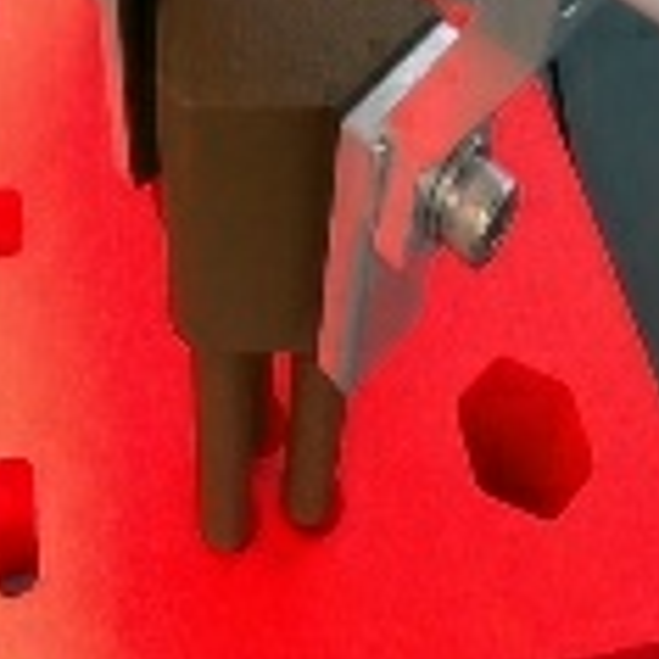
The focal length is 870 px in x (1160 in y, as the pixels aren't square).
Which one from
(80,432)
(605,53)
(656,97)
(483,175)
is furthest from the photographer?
(605,53)

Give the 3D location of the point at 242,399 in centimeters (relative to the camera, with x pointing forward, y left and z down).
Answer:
(16.9, 1.7, 1.0)

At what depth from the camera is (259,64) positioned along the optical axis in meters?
0.13

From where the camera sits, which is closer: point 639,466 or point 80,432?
point 80,432

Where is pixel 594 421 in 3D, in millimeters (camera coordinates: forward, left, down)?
(232, -67, 18)

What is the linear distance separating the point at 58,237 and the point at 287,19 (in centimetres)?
11.4

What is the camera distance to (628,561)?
21.6 cm

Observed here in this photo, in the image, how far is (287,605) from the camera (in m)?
0.19

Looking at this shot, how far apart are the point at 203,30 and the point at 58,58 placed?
0.459 feet

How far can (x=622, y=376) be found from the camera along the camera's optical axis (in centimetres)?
24.1

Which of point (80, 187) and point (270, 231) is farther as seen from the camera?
point (80, 187)

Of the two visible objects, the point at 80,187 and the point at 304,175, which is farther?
the point at 80,187

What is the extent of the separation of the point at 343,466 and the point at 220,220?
8.8 centimetres

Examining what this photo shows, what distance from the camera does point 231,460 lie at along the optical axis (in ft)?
0.58

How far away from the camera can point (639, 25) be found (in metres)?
0.35

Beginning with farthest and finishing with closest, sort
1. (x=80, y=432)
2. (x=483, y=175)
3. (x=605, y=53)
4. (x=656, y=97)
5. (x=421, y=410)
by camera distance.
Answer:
(x=605, y=53)
(x=656, y=97)
(x=421, y=410)
(x=80, y=432)
(x=483, y=175)

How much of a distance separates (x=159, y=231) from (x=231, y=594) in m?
0.08

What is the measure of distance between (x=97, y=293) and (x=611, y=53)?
8.75 inches

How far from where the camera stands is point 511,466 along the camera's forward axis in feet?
0.84

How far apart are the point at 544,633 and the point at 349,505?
4.9cm

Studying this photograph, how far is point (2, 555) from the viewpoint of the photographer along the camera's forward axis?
0.22 meters

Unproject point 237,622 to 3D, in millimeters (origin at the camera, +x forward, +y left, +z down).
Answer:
(190, 21, 49)

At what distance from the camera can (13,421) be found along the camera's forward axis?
201 millimetres
